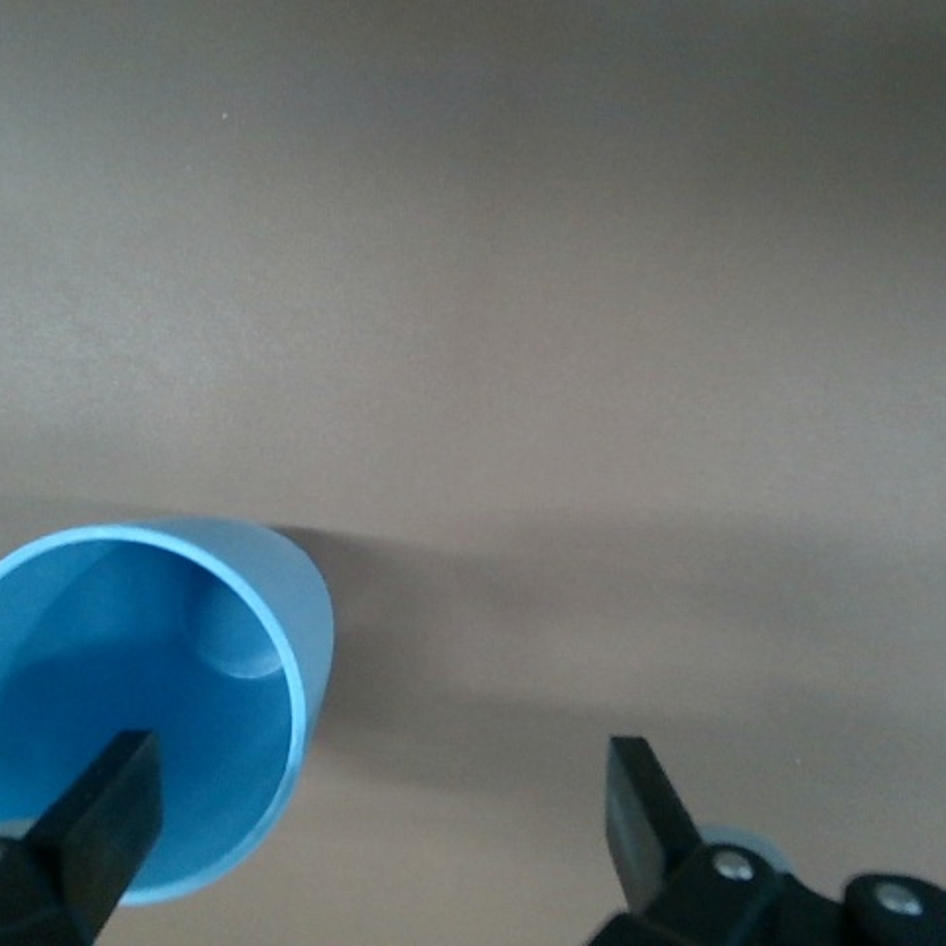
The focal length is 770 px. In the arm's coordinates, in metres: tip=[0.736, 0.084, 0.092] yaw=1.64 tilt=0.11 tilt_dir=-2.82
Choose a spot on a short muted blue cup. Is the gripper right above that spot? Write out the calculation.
Short muted blue cup: pixel (184, 629)
Where the gripper would land: (414, 647)
Error right in the picture ≈ -0.078 m
Error up in the picture ≈ 0.008 m
Picture right, in the arm's axes = (cos(yaw), sin(yaw)) = (cos(1.64), sin(1.64)) = (-0.069, 0.998)
Picture up, in the arm's axes = (-sin(yaw), cos(yaw)) = (-0.998, -0.069)
Move = error right * picture right + error up * picture up = -0.078 * (-0.069, 0.998) + 0.008 * (-0.998, -0.069) = (-0.003, -0.078) m
Target = tip + move = (0.736, 0.084) + (-0.003, -0.078) = (0.733, 0.006) m
Distance to move = sqrt((-0.003)^2 + (-0.078)^2) = 0.078 m
Lined up (within 0.02 m)? 0.078 >= 0.02, so no
